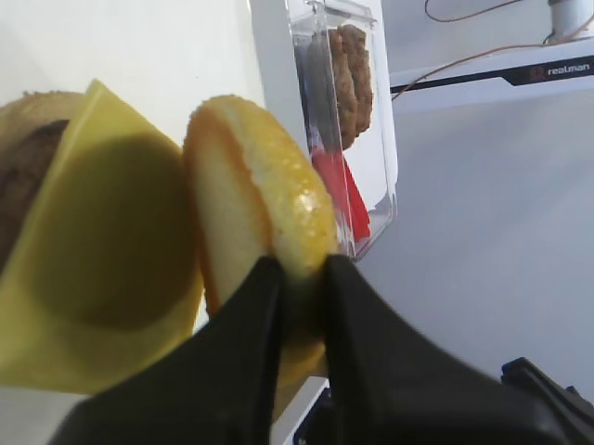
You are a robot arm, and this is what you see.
Point [384, 334] is it farther from camera than point [560, 335]?
[A] No
[B] Yes
Answer: [A] No
What distance is point [138, 252] from the camera at?
[A] 0.08m
[B] 0.30m
[C] 0.57m
[D] 0.16m
Answer: [D] 0.16m
Estimate the camera's range to point [522, 279].
[A] 2.77m
[B] 1.47m
Answer: [B] 1.47m
What is the distance between the camera and point [483, 344]?
[A] 0.98m
[B] 2.54m
[C] 1.57m
[D] 4.10m
Answer: [C] 1.57m
How far is point [561, 329] from where the picture was taken?
[A] 1.46m
[B] 0.75m
[C] 0.19m
[D] 0.38m
Answer: [A] 1.46m
